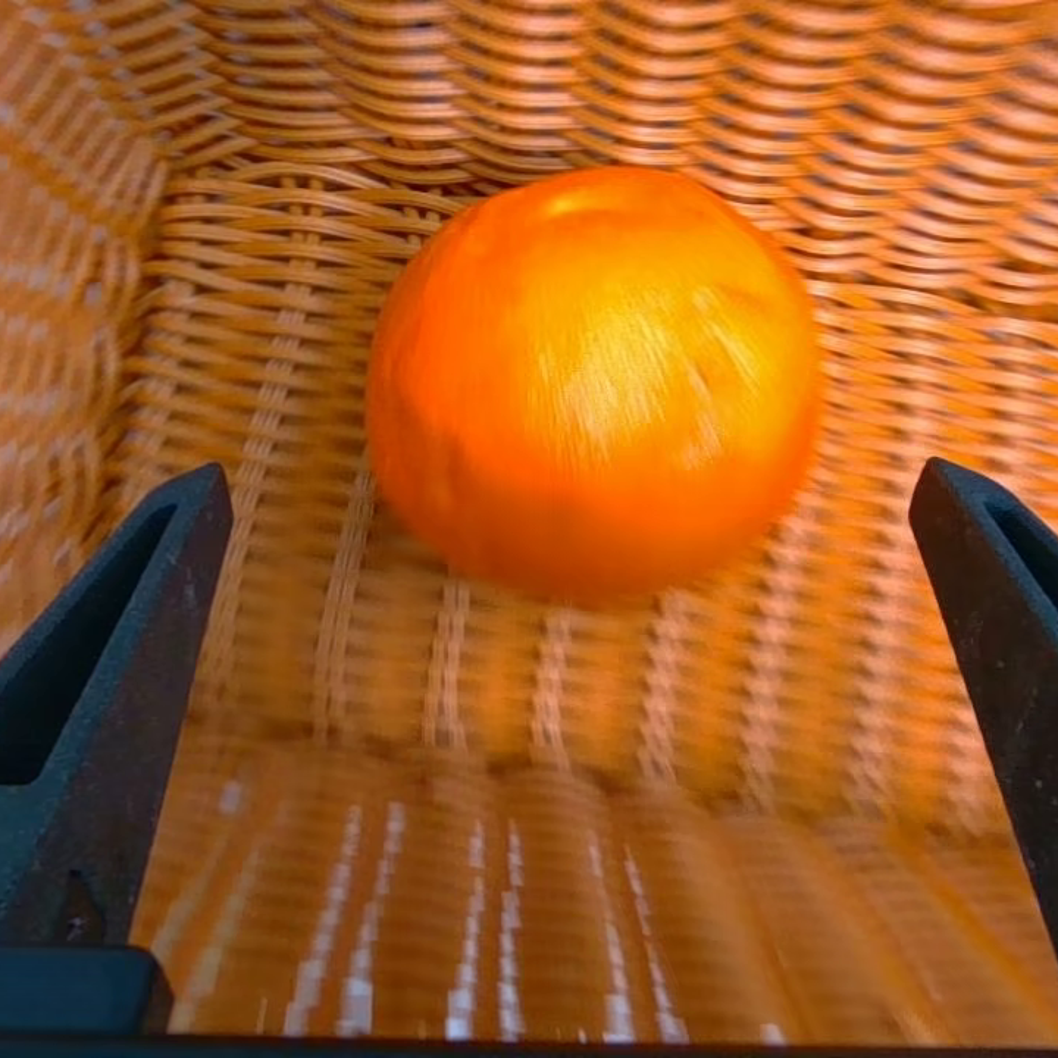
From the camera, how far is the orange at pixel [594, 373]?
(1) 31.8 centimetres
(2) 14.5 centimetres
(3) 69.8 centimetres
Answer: 2
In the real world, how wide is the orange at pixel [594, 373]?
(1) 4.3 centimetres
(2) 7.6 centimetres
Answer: 2
